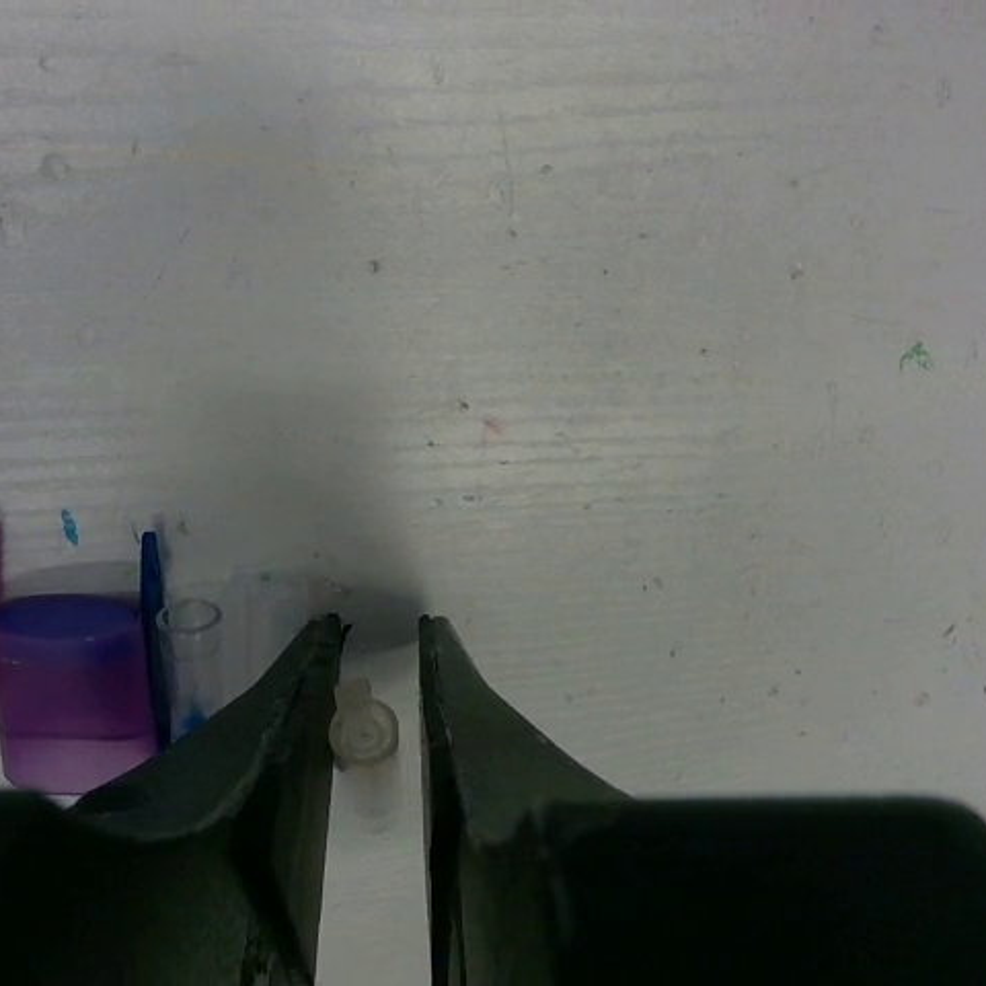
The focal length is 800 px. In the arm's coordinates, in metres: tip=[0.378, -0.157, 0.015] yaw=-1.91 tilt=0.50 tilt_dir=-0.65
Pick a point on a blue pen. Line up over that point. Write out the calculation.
Blue pen: pixel (150, 565)
Going straight down, the gripper lands at: (388, 619)
Offset right in the image ≈ -0.040 m
Offset up in the image ≈ 0.015 m
Image right, in the arm's axes = (cos(yaw), sin(yaw)) = (cos(-1.91), sin(-1.91)) = (-0.333, -0.943)
Image up, in the arm's axes = (-sin(yaw), cos(yaw)) = (0.943, -0.333)
Move = offset right × image right + offset up × image up = -0.040 × (-0.333, -0.943) + 0.015 × (0.943, -0.333) = (0.027, 0.033) m
New position = tip + move = (0.378, -0.157) + (0.027, 0.033) = (0.405, -0.124) m
Distance to move = √(0.027² + 0.033²) = 0.043 m
Lined up to begin with (within 0.02 m)? 0.043 ≥ 0.02, so no
